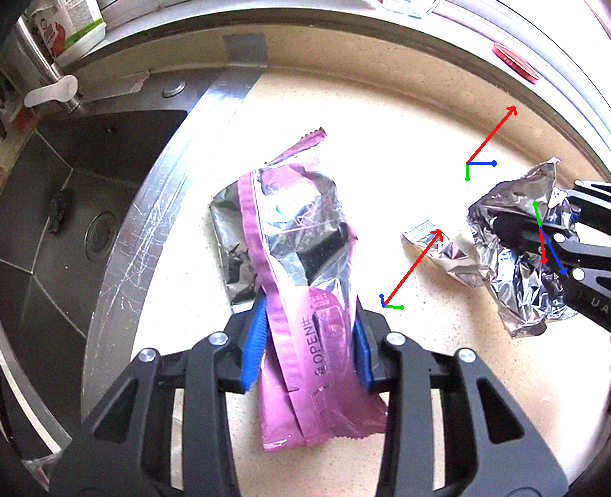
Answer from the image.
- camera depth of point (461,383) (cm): 5
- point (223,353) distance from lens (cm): 7
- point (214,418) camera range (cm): 5
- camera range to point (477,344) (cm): 16
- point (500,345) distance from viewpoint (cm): 16
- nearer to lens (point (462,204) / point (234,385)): point (234,385)
